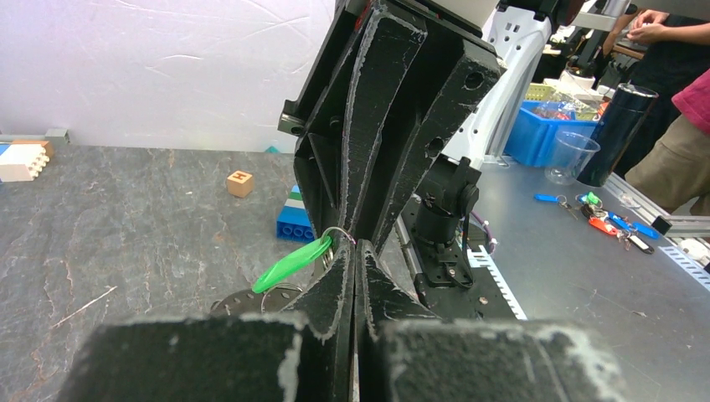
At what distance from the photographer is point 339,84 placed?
163 millimetres

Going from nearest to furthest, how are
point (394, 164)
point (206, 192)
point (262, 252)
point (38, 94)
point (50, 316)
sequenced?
point (394, 164) < point (50, 316) < point (262, 252) < point (206, 192) < point (38, 94)

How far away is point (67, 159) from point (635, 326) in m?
0.914

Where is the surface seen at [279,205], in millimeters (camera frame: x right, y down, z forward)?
(-133, 5, 591)

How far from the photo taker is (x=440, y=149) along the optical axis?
0.555ft

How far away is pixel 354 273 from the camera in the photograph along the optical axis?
0.109 meters

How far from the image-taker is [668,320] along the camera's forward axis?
0.494 metres

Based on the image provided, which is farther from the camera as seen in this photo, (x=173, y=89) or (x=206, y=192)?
(x=173, y=89)

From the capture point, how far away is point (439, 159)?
478 mm

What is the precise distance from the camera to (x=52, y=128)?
0.682 meters

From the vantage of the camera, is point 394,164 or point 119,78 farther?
point 119,78

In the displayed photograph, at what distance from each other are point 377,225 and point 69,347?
0.379 m

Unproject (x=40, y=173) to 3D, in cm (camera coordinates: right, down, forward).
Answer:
(-51.4, -4.6, 57.7)

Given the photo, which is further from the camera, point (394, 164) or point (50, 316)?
point (50, 316)

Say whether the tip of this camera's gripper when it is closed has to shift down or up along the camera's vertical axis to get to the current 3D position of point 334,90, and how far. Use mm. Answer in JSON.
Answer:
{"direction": "up", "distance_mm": 70}

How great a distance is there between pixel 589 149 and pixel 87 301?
2.915 ft

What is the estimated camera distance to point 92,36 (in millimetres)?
602

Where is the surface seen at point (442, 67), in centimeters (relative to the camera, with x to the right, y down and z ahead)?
(3.5, -5.8, 15.6)

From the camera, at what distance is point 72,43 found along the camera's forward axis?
0.603 m

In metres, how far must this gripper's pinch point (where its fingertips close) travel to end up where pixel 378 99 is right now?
0.062

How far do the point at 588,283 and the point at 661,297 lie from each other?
0.352ft

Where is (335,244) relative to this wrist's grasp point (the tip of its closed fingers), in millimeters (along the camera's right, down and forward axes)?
(-10, 0, 15)

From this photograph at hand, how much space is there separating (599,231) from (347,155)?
0.662 m

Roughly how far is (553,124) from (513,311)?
1.523 ft

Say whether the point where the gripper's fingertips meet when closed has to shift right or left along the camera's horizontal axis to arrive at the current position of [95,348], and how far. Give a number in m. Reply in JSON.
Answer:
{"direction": "left", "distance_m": 0.022}

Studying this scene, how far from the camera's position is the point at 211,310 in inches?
15.99

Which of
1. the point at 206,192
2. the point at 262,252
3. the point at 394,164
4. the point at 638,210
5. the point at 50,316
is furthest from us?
the point at 638,210
